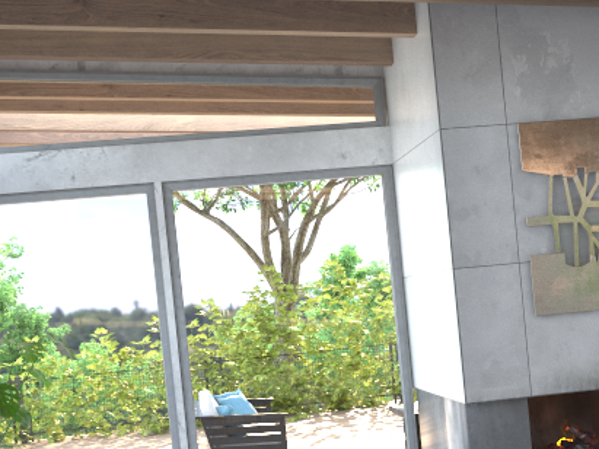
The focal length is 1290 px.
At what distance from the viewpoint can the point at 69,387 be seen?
10.8 meters

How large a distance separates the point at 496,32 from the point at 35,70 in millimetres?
3937

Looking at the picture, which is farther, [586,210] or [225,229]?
[225,229]

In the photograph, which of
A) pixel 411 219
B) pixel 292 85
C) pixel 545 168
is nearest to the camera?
pixel 545 168

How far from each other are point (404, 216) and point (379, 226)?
1.37 feet

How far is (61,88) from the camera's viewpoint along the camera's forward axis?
35.8 feet

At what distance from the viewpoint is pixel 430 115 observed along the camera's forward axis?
30.3ft

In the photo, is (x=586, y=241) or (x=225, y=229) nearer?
(x=586, y=241)

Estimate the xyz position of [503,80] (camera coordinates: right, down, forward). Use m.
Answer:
(1.42, -1.00, 9.03)

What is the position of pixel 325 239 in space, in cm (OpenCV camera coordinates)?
(23, 13, 1101)

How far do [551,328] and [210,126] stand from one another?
3.58 m

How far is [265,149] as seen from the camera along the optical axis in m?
11.0

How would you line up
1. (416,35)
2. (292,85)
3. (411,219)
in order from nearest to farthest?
1. (416,35)
2. (411,219)
3. (292,85)

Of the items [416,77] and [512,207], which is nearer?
[512,207]

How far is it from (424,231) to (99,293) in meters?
2.82

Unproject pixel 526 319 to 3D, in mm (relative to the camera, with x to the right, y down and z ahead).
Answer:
(1588, 663, 8930)

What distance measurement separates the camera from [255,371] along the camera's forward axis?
10.9 metres

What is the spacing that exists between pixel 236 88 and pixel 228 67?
0.18 meters

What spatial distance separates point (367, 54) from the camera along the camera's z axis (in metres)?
10.6

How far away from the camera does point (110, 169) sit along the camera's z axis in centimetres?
1084

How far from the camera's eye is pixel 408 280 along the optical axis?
10.7m

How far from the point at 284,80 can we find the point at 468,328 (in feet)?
10.3

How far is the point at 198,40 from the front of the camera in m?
10.5
